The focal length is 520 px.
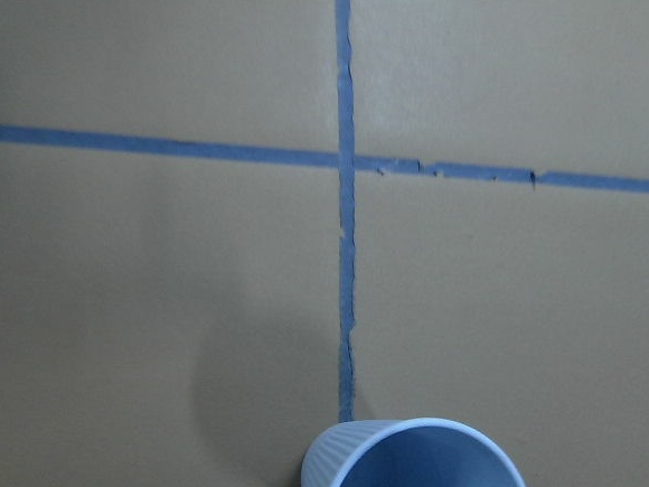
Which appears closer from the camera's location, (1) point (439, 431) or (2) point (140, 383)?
(1) point (439, 431)

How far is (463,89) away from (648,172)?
0.477 feet

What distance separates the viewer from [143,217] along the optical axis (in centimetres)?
28.7

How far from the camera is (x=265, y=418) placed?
0.280 metres

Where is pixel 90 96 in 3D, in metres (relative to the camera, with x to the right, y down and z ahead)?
(-0.132, -0.083, 0.293)

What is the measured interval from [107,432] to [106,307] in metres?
0.064

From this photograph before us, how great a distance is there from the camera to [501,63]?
35.7 centimetres

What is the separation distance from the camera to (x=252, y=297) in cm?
29.1

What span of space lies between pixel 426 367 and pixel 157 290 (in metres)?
0.160

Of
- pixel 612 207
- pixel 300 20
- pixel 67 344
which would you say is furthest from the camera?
pixel 612 207

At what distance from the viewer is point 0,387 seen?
0.840ft

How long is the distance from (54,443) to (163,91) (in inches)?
7.81

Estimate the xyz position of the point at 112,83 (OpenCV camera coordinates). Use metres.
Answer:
(-0.121, -0.091, 0.297)

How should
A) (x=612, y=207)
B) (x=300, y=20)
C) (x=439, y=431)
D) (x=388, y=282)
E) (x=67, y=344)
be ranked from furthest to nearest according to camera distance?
(x=612, y=207), (x=300, y=20), (x=388, y=282), (x=67, y=344), (x=439, y=431)

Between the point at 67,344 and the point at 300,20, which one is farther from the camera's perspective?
the point at 300,20

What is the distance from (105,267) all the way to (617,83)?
1.192 ft

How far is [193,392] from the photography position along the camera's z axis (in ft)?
0.902

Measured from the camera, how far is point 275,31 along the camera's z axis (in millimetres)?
325

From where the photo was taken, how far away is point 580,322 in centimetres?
33.2

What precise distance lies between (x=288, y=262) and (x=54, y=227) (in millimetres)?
127

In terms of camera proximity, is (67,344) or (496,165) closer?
(67,344)

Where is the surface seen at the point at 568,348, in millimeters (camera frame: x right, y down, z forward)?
(153, 66, 326)

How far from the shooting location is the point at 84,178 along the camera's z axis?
284 mm
